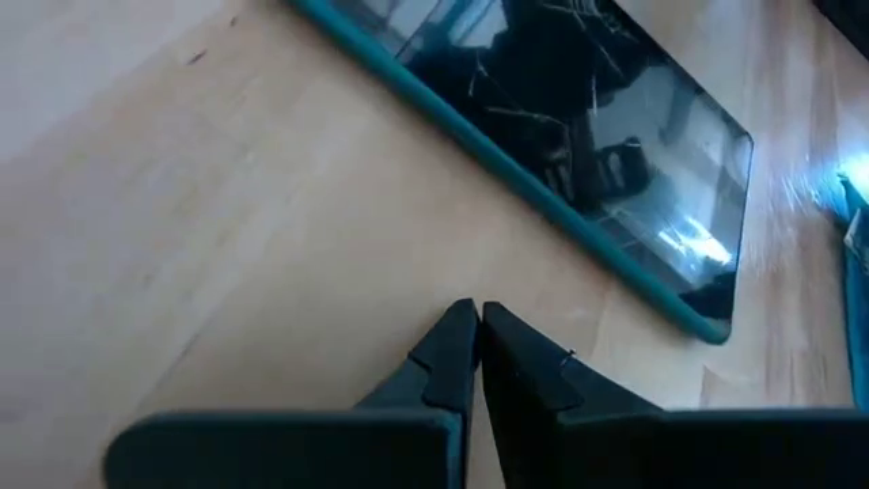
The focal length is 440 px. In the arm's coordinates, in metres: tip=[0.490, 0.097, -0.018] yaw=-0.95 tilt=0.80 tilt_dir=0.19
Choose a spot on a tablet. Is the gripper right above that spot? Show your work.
Tablet: at (570, 151)
Where the gripper would land: (477, 325)
Error right in the picture ≈ 0.032 m
Error up in the picture ≈ 0.056 m
Picture right, in the arm's axes = (cos(yaw), sin(yaw)) = (cos(-0.95), sin(-0.95)) = (0.582, -0.813)
Picture up, in the arm's axes = (-sin(yaw), cos(yaw)) = (0.813, 0.582)
Move = error right × picture right + error up × picture up = 0.032 × (0.582, -0.813) + 0.056 × (0.813, 0.582) = (0.064, 0.007) m
Target = tip + move = (0.490, 0.097) + (0.064, 0.007) = (0.554, 0.104) m
Length of the move = √(0.064² + 0.007²) = 0.064 m
Lined up (within 0.02 m)? 0.064 ≥ 0.02, so no
